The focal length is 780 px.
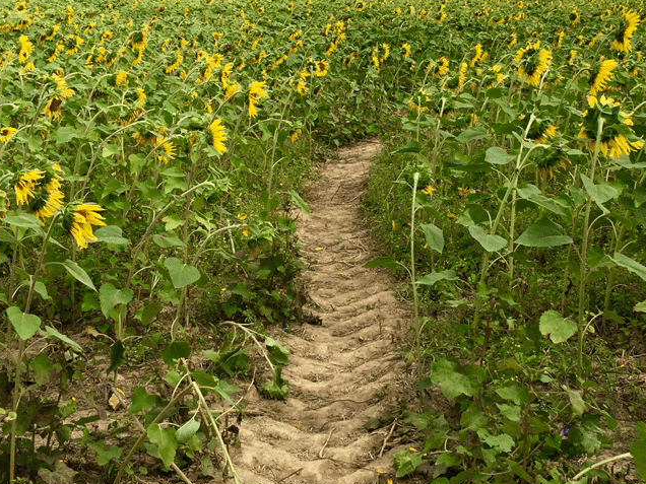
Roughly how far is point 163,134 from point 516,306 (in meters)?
1.67

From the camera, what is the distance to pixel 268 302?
399 cm

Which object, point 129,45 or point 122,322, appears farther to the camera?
point 129,45

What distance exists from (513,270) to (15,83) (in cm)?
302

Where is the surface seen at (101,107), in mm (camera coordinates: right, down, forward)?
(-1011, -618, 3546)

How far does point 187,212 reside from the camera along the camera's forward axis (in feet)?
10.4

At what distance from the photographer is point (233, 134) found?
4757mm

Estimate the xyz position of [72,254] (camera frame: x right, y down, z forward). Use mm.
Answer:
(-1090, 50, 3435)

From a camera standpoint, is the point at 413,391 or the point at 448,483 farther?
the point at 413,391

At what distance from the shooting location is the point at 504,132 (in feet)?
10.3

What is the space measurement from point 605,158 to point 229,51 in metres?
5.01

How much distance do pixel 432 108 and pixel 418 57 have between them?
4.58 metres

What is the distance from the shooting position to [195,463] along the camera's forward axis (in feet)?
9.46

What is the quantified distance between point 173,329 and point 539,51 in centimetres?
246

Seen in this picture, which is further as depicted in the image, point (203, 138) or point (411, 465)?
point (203, 138)

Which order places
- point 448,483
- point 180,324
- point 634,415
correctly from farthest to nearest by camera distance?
point 180,324, point 634,415, point 448,483

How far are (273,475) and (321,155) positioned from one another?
4.87 meters

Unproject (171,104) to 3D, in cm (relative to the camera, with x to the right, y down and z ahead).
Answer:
(-81, -74, 414)

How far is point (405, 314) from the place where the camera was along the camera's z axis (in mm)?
3961

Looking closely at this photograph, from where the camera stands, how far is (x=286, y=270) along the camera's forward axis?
13.7ft

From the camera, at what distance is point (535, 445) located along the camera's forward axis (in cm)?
241

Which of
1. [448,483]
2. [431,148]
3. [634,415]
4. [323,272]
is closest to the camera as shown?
[448,483]

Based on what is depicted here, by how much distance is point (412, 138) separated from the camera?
6.50 metres
